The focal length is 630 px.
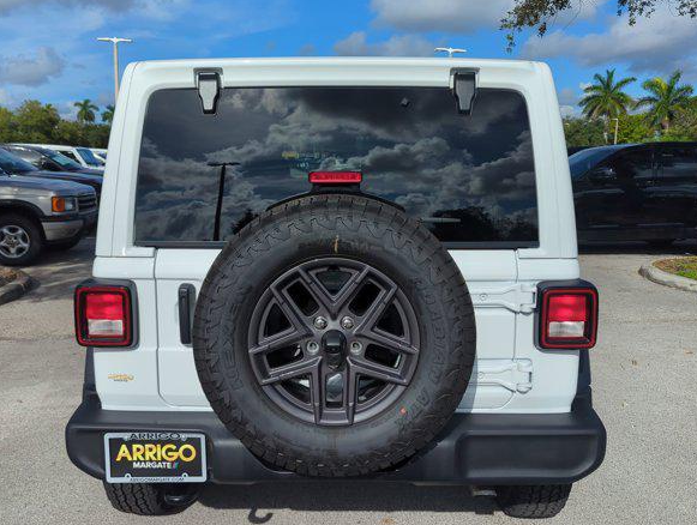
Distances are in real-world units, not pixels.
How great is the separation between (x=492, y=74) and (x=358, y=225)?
866 millimetres

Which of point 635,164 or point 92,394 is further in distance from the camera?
point 635,164

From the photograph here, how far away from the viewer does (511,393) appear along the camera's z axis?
8.19 ft

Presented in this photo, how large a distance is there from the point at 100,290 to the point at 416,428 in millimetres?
1292

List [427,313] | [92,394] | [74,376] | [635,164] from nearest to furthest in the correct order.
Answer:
[427,313] → [92,394] → [74,376] → [635,164]

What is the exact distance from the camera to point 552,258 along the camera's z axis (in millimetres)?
2443

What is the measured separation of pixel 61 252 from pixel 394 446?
9.98m

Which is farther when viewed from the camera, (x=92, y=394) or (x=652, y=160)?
(x=652, y=160)

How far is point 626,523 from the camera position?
9.67 ft

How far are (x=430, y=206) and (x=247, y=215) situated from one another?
0.71m

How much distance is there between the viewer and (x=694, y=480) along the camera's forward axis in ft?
11.0

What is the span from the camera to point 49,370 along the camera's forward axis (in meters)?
5.01

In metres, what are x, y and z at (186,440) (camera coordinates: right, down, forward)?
(-0.61, 0.67, 2.38)

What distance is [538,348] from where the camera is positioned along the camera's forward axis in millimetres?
2452

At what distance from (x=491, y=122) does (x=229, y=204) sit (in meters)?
1.06

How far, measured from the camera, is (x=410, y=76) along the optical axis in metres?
2.44

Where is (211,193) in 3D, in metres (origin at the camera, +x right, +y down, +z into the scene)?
(-0.53, -0.27, 2.43)

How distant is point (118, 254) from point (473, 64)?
1543mm

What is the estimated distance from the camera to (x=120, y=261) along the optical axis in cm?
241

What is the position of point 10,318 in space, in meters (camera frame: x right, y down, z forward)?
(-3.54, 0.58, 6.56)

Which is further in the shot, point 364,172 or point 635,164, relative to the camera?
point 635,164

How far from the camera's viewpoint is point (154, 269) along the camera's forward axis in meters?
2.39

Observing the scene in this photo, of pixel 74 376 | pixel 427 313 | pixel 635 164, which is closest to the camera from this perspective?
pixel 427 313
